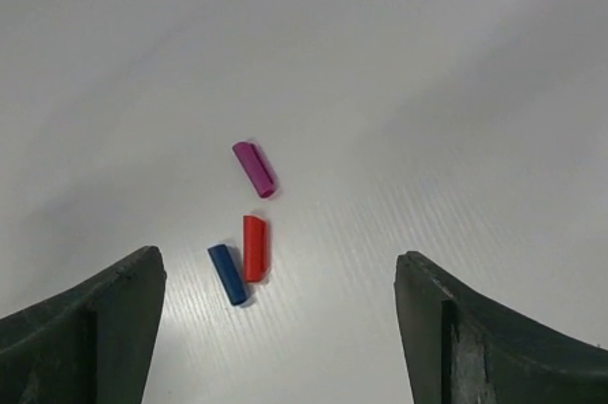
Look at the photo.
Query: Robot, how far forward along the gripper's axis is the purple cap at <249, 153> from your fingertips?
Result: about 16.4cm
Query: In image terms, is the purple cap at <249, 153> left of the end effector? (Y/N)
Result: Y
